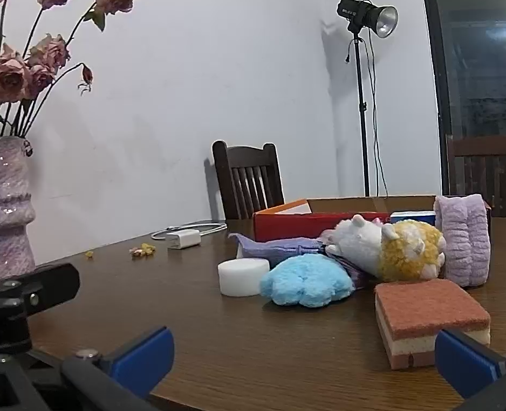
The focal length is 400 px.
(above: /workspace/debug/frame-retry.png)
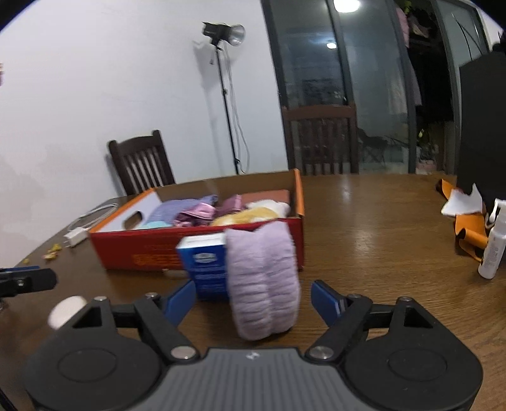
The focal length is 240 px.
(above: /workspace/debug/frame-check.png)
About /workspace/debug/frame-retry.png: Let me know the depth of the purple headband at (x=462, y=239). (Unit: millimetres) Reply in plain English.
The distance from the camera to the purple headband at (x=462, y=239) is 363 mm.

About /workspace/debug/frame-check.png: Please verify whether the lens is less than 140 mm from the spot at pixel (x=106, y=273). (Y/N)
N.

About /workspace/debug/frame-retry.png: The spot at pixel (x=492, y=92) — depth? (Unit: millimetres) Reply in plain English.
From the lens, the spot at pixel (x=492, y=92) is about 1912 mm away.

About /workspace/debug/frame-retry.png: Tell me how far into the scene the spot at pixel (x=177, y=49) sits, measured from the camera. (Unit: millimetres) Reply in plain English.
The camera depth at the spot at pixel (x=177, y=49) is 1125 mm.

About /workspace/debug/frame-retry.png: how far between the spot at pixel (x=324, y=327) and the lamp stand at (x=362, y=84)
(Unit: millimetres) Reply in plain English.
distance from the spot at pixel (x=324, y=327) to the lamp stand at (x=362, y=84) is roughly 2014 mm

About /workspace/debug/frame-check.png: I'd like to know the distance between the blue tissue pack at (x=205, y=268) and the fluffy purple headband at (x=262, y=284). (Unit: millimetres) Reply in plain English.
From the blue tissue pack at (x=205, y=268) to the fluffy purple headband at (x=262, y=284) it is 72 mm.

